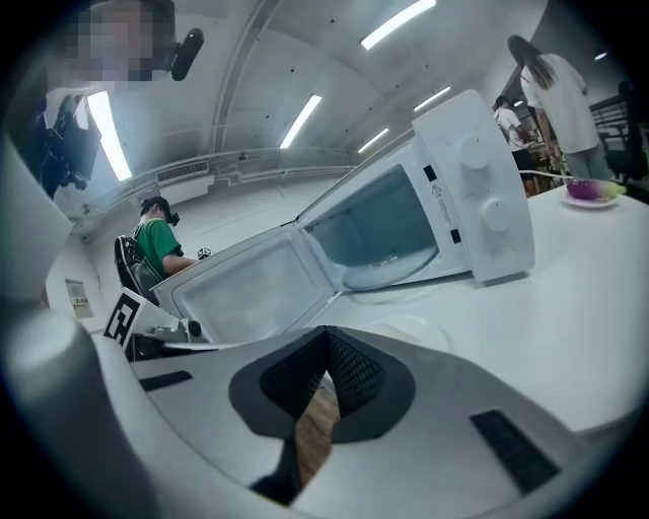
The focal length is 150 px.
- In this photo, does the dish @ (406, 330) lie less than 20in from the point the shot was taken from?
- yep
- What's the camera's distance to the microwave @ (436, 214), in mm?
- I'd say 201mm.
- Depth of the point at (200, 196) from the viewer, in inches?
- 95.4in.
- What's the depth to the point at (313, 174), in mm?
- Approximately 4226mm.
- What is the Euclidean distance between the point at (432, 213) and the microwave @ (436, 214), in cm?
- Around 0.6cm.
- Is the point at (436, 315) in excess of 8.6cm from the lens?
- yep
